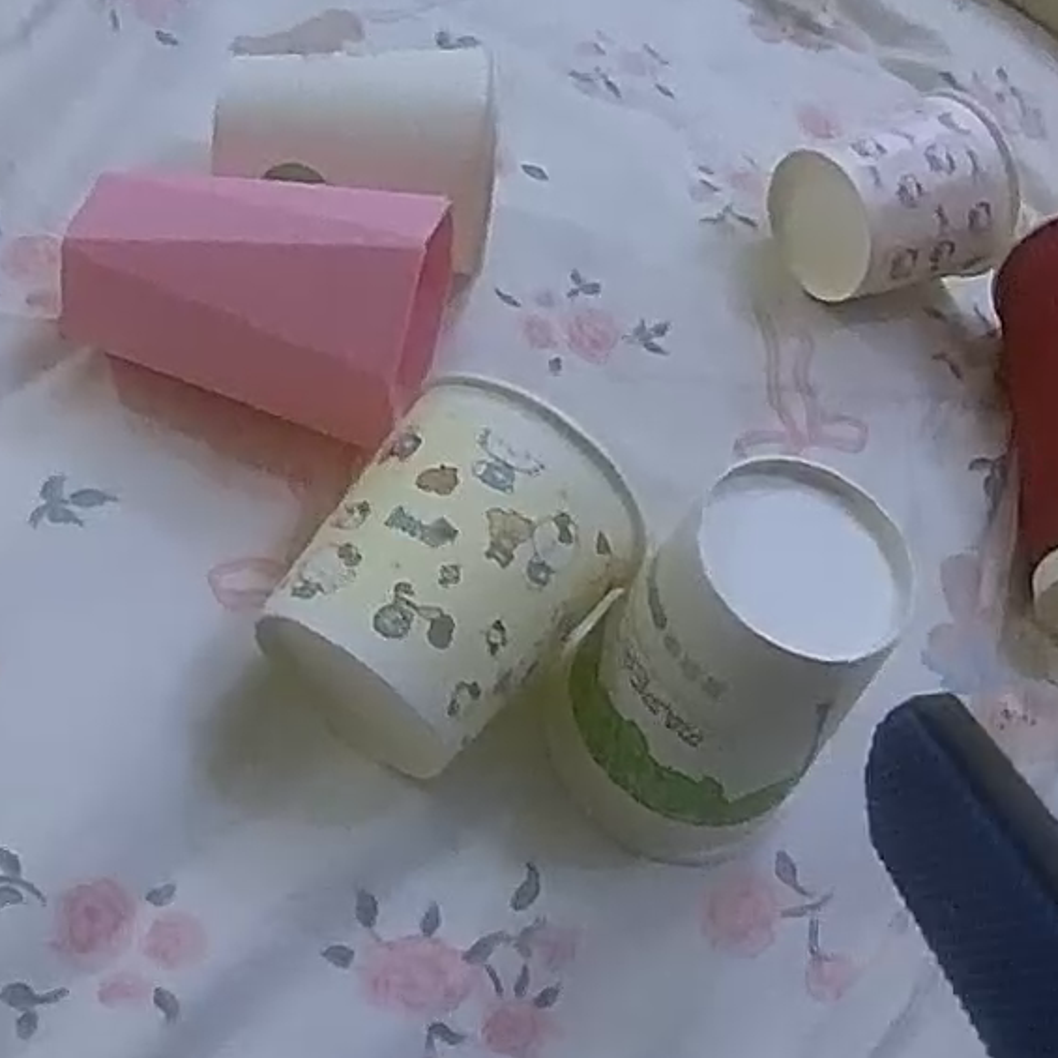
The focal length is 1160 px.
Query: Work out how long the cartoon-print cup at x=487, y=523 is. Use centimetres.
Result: approx. 8.2 centimeters
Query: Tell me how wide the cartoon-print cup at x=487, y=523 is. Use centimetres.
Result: approx. 5.6 centimeters
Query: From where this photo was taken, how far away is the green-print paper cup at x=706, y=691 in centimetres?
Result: approx. 22.1 centimeters
